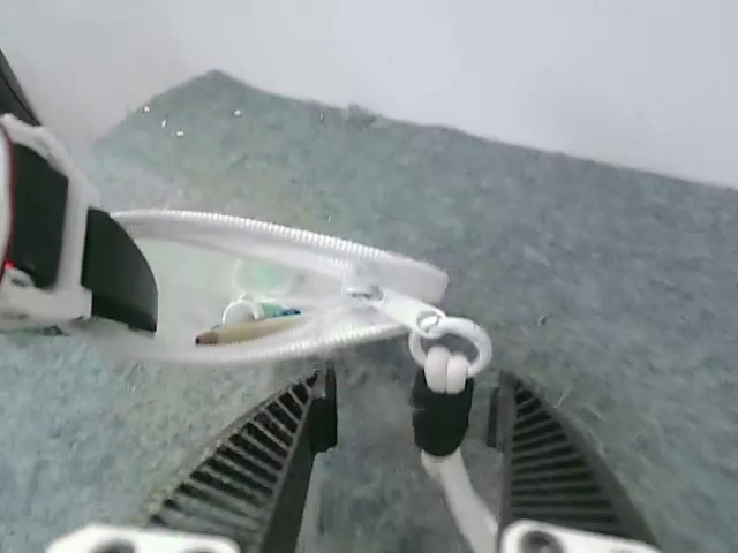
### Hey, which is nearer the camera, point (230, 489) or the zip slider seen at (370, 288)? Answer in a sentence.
Comparing point (230, 489) with the zip slider seen at (370, 288), the nearer to the camera is point (230, 489).

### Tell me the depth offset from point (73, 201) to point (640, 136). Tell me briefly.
The range offset of point (640, 136) beyond point (73, 201) is 25.4 cm.

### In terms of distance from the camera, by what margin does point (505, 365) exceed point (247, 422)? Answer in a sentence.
Compared with point (247, 422), point (505, 365) is farther from the lens by 19.4 cm.

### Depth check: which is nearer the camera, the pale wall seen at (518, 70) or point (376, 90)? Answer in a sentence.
Weighing the pale wall seen at (518, 70) against point (376, 90) for camera distance, the nearer is the pale wall seen at (518, 70).

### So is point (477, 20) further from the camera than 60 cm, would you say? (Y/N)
N.

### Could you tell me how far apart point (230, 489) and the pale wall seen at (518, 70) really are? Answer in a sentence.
From point (230, 489) to the pale wall seen at (518, 70) it is 38.5 cm.

